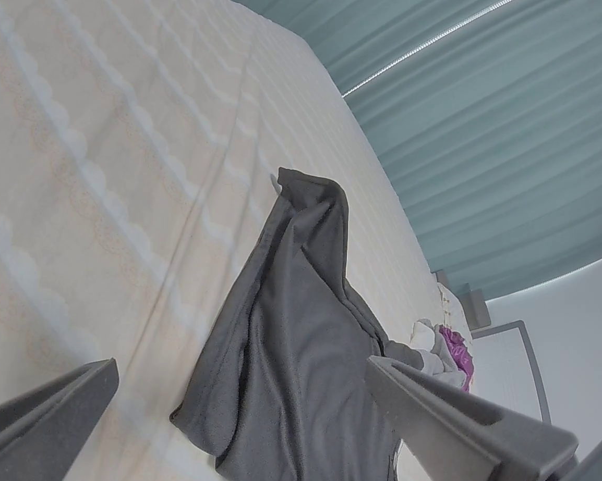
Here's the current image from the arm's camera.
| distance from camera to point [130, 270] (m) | 0.16 |
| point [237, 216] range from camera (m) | 0.26 |
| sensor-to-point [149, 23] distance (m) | 0.25 |
